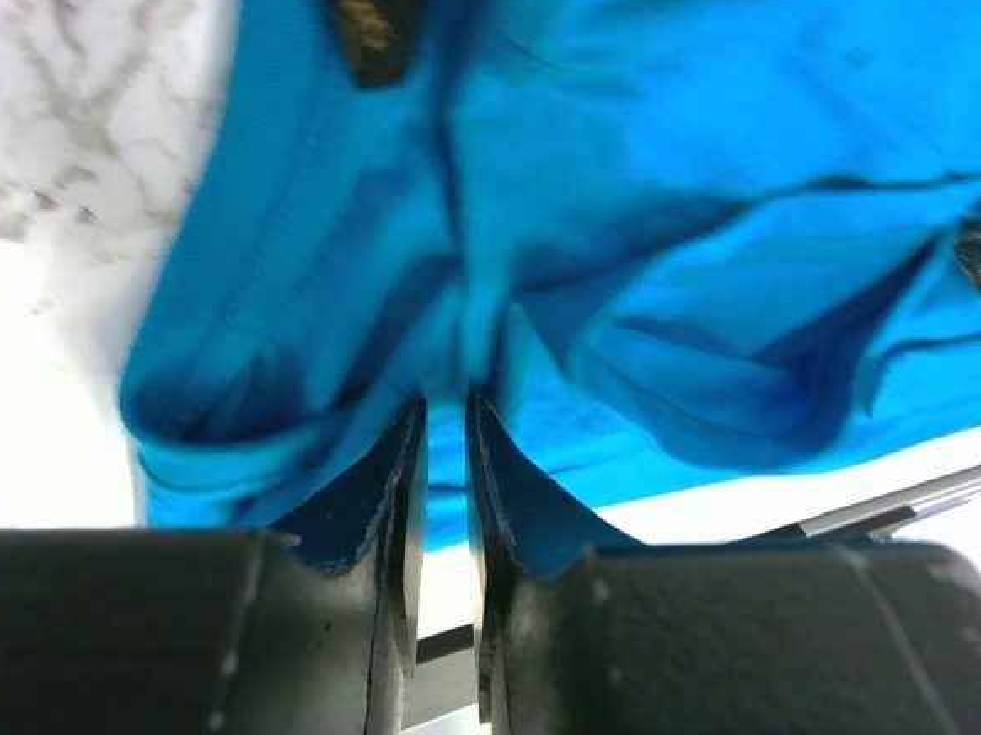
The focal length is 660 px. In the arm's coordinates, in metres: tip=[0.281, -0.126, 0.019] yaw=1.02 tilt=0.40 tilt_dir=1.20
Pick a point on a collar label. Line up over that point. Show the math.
Collar label: pixel (371, 16)
Where the gripper would land: (438, 405)
Offset right in the picture ≈ -0.009 m
Offset up in the picture ≈ 0.089 m
Picture right, in the arm's axes = (cos(yaw), sin(yaw)) = (cos(1.02), sin(1.02)) = (0.523, 0.852)
Picture up, in the arm's axes = (-sin(yaw), cos(yaw)) = (-0.852, 0.523)
Move = offset right × picture right + offset up × picture up = -0.009 × (0.523, 0.852) + 0.089 × (-0.852, 0.523) = (-0.081, 0.039) m
Goal = tip + move = (0.281, -0.126) + (-0.081, 0.039) = (0.200, -0.087) m
Length of the move = √((-0.081)² + 0.039²) = 0.090 m
Lined up before moving (within 0.02 m)? 0.090 ≥ 0.02, so no
